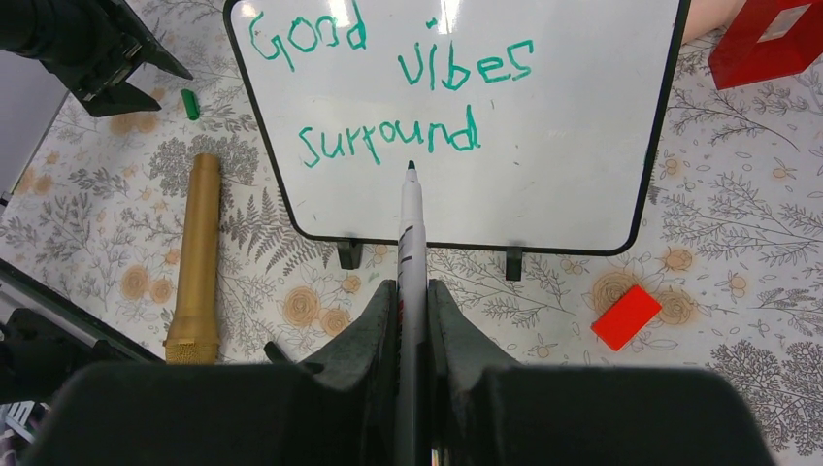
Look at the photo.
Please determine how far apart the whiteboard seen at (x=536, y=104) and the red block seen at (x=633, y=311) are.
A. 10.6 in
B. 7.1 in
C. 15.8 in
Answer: B
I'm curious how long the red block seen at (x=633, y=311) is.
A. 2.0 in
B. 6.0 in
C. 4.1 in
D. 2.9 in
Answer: A
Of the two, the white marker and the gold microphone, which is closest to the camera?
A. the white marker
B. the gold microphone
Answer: A
